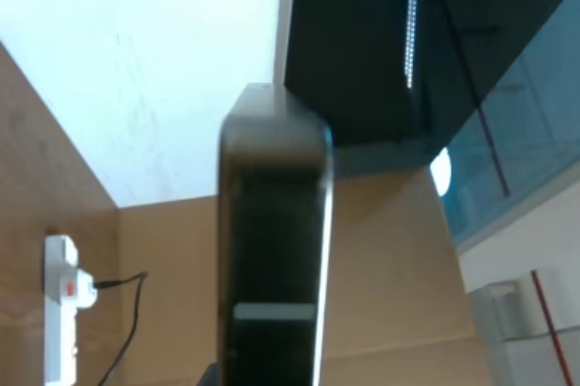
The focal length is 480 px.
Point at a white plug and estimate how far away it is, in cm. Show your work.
Location: (71, 293)
Edge pixels: (69, 238), (71, 383)
Size in pixels = sqrt((71 - 69)**2 + (383 - 238)**2) = 145 px
Actual size ~ 19.9 cm
Depth = focal length * actual size / size in pixels = 480 * 19.9 / 145 = 65.9 cm
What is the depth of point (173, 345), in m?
1.076
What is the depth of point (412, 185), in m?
1.152
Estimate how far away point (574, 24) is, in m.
2.172
